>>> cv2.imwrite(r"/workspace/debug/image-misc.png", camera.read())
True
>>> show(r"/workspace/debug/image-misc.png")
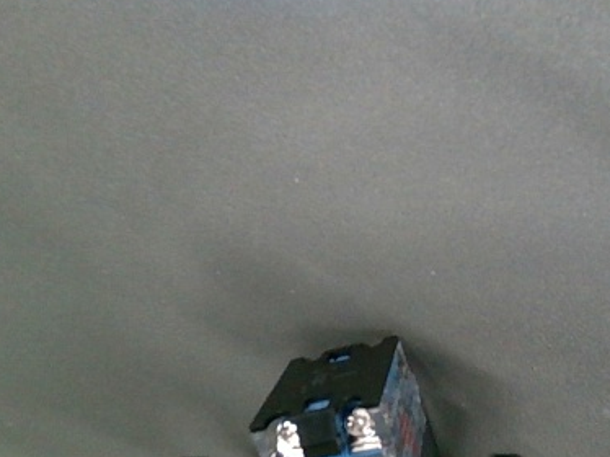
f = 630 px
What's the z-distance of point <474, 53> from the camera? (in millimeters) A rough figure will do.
135 mm
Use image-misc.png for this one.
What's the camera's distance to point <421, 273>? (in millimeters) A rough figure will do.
150 mm
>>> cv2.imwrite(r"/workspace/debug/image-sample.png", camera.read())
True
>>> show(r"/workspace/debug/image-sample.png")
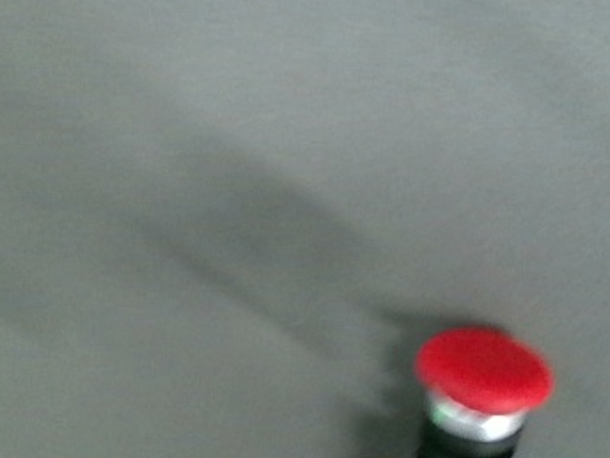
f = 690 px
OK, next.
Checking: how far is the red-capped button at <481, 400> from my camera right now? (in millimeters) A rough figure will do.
185 mm
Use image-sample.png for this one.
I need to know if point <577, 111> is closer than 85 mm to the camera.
no
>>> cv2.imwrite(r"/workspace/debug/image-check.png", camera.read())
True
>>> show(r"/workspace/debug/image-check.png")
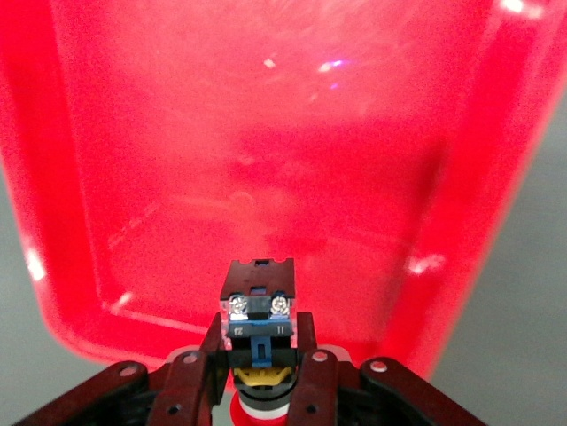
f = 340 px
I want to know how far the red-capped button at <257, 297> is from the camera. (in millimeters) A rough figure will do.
121 mm
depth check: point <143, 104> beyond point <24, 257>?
no
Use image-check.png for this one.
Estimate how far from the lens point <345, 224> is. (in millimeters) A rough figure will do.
208 mm
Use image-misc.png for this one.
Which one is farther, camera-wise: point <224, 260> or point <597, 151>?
point <224, 260>
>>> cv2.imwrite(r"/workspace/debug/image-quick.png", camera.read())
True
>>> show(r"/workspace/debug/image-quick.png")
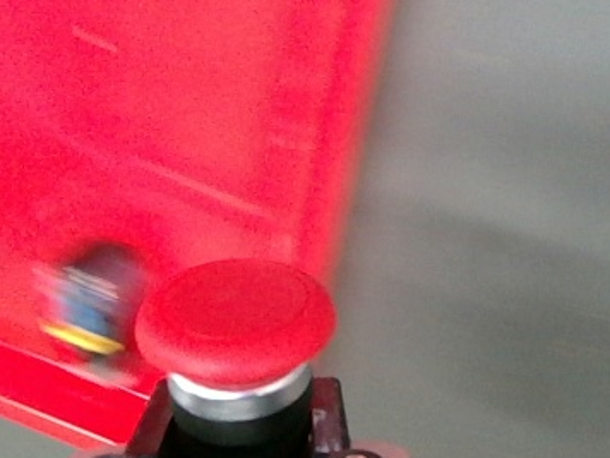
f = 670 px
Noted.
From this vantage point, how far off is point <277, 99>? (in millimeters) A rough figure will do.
279 mm
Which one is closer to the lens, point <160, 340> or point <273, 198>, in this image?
point <160, 340>
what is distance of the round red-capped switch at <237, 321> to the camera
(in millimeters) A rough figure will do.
125 mm
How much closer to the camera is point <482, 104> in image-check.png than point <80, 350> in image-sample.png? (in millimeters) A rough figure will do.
81 mm
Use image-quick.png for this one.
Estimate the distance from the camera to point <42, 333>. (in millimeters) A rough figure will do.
384 mm
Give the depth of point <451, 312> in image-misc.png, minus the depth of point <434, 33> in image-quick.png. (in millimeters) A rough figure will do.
-101 mm
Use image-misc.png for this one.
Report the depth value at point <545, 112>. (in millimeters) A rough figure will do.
133 mm
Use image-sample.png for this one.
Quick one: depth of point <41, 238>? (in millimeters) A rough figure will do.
230 mm
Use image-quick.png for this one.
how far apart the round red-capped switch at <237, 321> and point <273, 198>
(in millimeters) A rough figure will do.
178 mm
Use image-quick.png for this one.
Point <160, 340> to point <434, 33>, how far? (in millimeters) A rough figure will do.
177 mm
